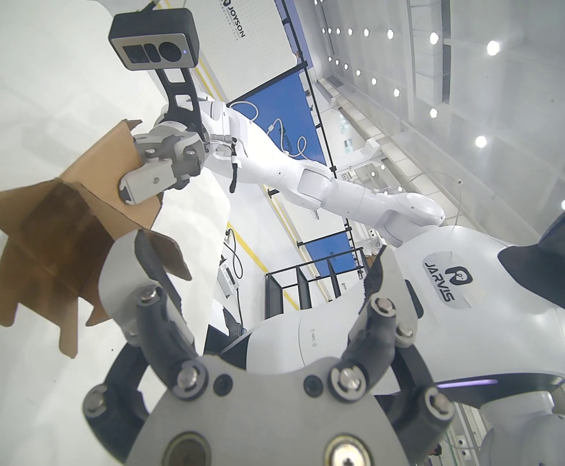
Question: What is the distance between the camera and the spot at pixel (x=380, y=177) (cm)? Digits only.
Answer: 543.2

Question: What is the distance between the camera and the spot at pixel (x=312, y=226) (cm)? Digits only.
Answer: 399.7

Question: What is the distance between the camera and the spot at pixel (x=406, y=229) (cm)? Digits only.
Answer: 46.1

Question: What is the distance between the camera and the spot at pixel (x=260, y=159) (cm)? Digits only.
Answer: 34.7

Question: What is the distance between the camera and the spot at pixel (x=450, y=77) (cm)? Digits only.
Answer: 336.4

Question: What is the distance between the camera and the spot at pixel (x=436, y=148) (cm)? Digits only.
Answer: 407.6

